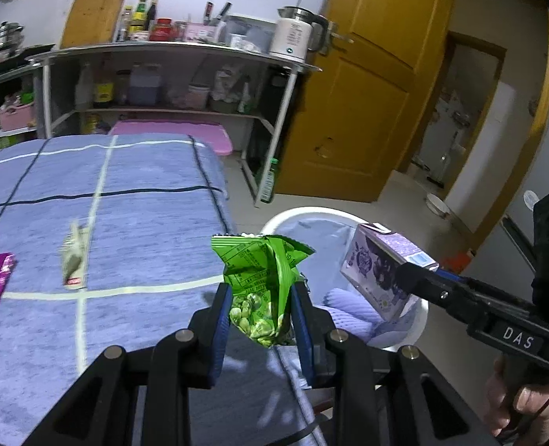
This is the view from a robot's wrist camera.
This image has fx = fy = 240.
From where the picture was taken, the spot at pixel <290, 134> is about 114 centimeters away.
Judging by eye, the spot at pixel <365, 119> is 119 centimeters from the camera.
Looking through the camera, the spot at pixel <358, 95> is about 108 centimeters away.
From the camera's viewpoint, the closer of the spot at pixel <246, 83> and the spot at pixel <194, 141> is the spot at pixel <194, 141>.
The range from the camera to the spot at pixel <273, 222> is 31 centimeters.
The 3D distance between the spot at pixel <358, 95> and the spot at pixel <273, 222> comes to 111 centimeters.
In camera coordinates, the spot at pixel <77, 217> has a depth of 22 centimeters.
The distance from the spot at pixel <290, 134> to the spot at pixel <194, 141> is 79 centimeters.
